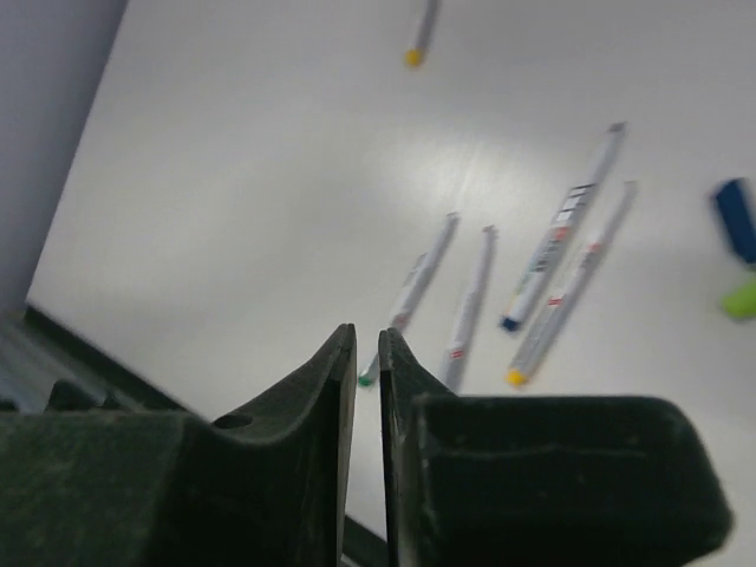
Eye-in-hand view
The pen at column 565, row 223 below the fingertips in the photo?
No

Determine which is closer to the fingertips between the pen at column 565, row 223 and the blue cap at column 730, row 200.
The pen

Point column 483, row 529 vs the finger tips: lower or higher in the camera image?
Lower

